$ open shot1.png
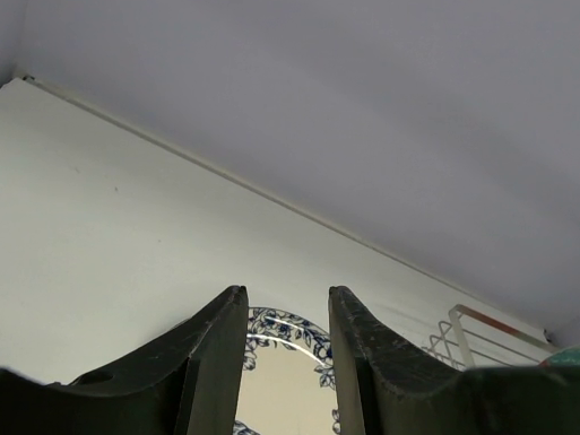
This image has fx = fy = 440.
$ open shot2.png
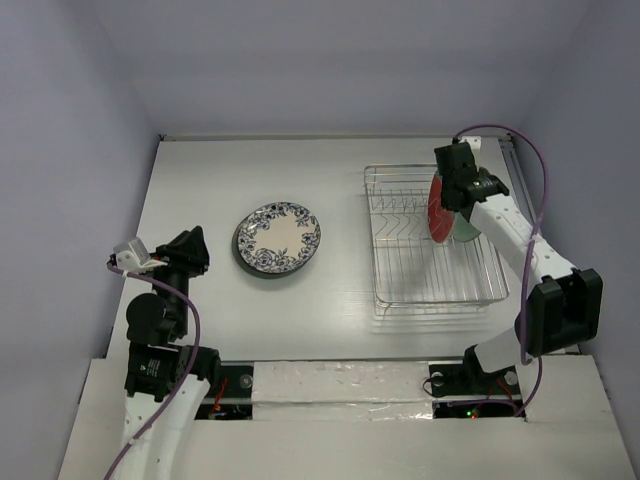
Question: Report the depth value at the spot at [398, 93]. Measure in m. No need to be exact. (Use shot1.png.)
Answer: approximately 0.67 meters

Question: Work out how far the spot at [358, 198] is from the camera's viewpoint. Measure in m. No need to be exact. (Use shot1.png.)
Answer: approximately 0.78 meters

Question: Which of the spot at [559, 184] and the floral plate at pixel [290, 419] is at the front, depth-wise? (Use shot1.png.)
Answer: the floral plate at pixel [290, 419]

